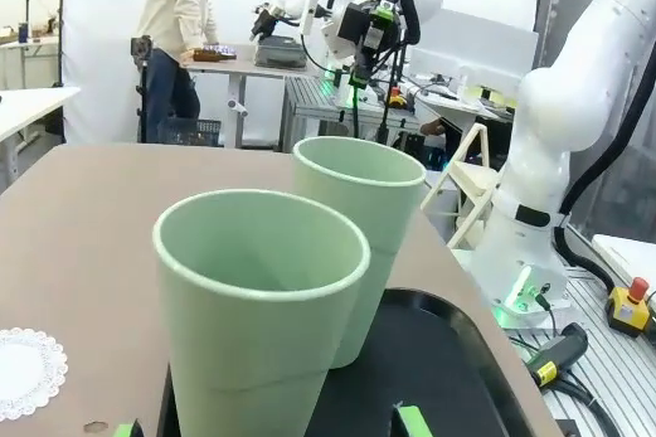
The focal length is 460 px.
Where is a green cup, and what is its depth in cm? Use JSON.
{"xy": [263, 267], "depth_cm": 23.3}
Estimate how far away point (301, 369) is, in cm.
17.4
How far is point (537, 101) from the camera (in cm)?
55.1
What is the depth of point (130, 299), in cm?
39.8
